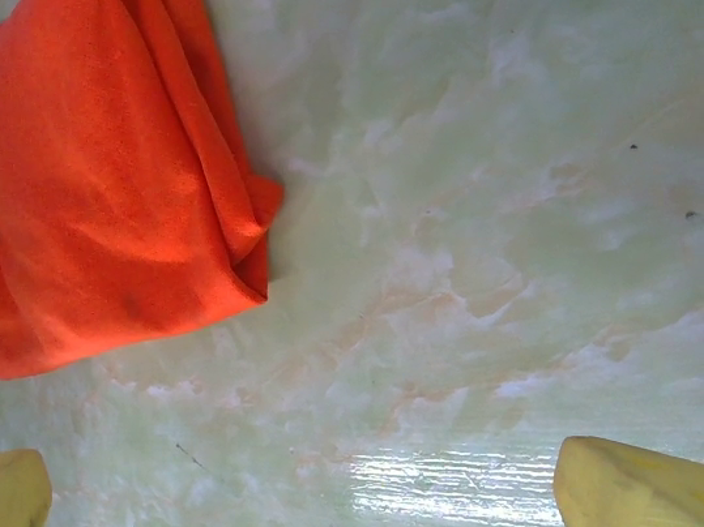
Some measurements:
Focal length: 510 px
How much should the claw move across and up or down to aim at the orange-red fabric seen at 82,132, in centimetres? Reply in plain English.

9.1 centimetres to the left and 3.5 centimetres up in the gripper frame.

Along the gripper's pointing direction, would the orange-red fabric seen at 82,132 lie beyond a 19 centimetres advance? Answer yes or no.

no

